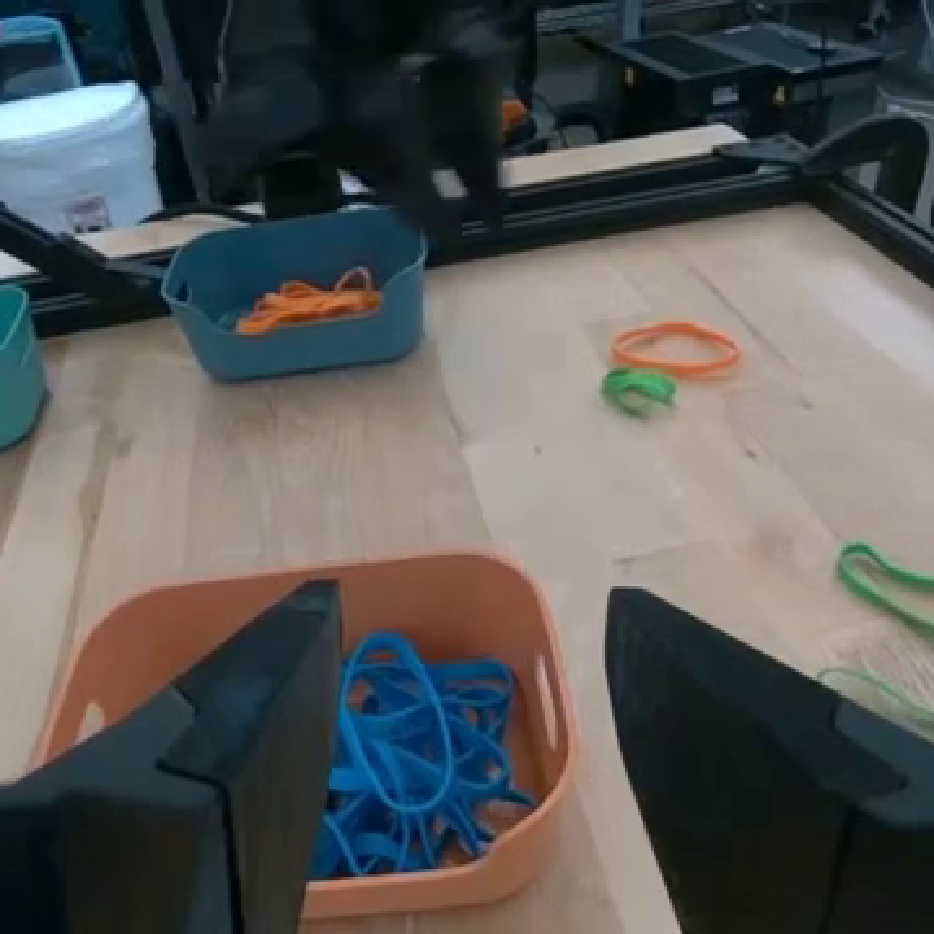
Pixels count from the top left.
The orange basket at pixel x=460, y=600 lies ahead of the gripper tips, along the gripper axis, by 16.6 centimetres.
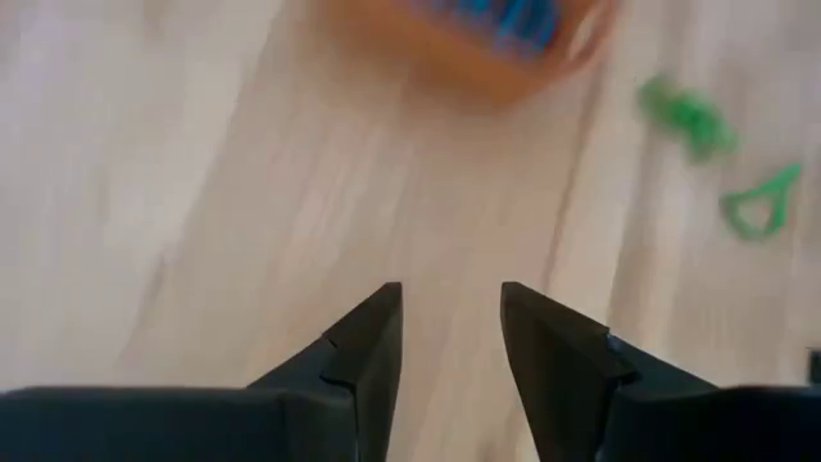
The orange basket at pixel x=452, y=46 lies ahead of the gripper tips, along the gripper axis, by 12.2 centimetres.
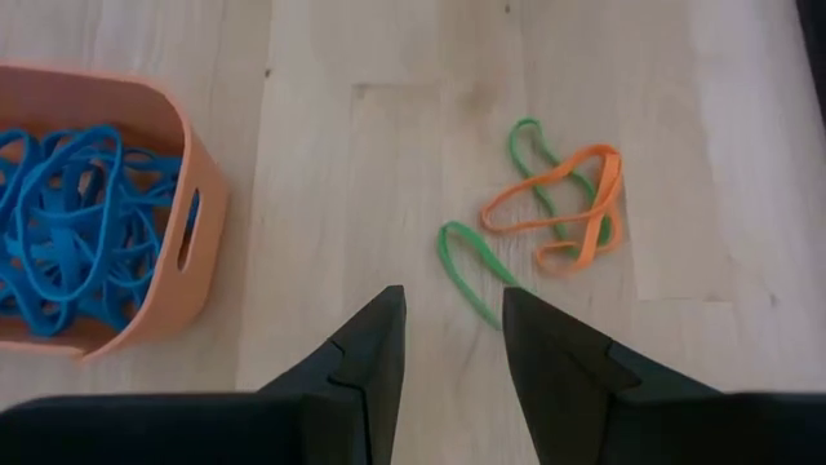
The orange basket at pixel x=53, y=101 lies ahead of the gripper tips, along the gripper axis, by 8.2 centimetres.
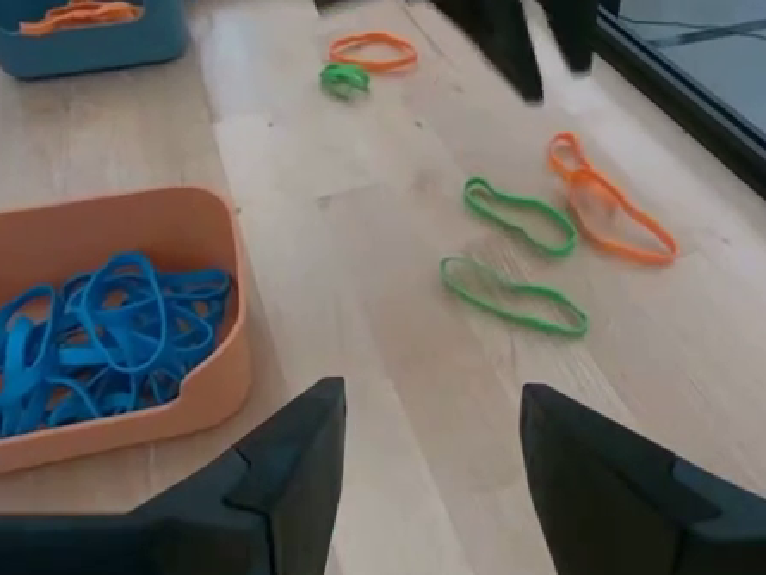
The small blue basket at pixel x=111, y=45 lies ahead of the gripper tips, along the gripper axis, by 35.1 centimetres.
